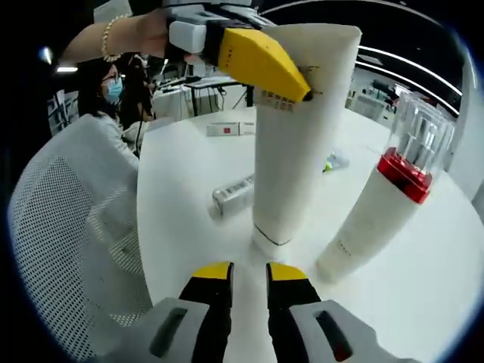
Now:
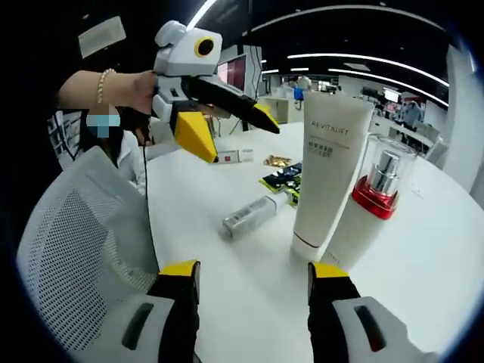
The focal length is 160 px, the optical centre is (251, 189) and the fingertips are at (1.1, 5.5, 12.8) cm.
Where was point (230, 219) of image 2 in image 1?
[221, 192]
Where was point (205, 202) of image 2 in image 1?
[197, 174]
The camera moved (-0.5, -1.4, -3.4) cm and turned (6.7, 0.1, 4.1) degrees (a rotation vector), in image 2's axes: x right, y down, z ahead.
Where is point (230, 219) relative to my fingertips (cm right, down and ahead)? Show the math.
In image 1: (221, 192)
Lens distortion: small
With the camera's turn undone = (221, 192) rotated by (-6.7, -0.1, -4.1) degrees = (221, 213)
Disparity in x = 221 − 230 = -9 px, too small to triangulate
Depth ≈ 21.7 cm
Right of the camera ≈ -3.0 cm
Down from the camera ≈ 4.2 cm
From the fingertips = (right, down, depth) − fingertips = (-3.0, 4.2, 21.7) − (1.1, 5.5, 12.8) = (-4.1, -1.3, 8.9) cm
Between the fingers? no
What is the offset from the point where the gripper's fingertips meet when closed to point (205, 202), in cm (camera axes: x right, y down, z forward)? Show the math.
In image 1: (197, 174)
Lens distortion: small
With the camera's turn undone = (197, 174) rotated by (-6.7, -0.1, -4.1) degrees = (197, 197)
Disparity in x = 197 − 205 = -8 px, too small to triangulate
Depth ≈ 29.9 cm
Right of the camera ≈ -8.9 cm
Down from the camera ≈ 2.5 cm
From the fingertips = (right, down, depth) − fingertips = (-8.9, 2.5, 29.9) − (1.1, 5.5, 12.8) = (-10.0, -3.0, 17.1) cm
Between the fingers? no
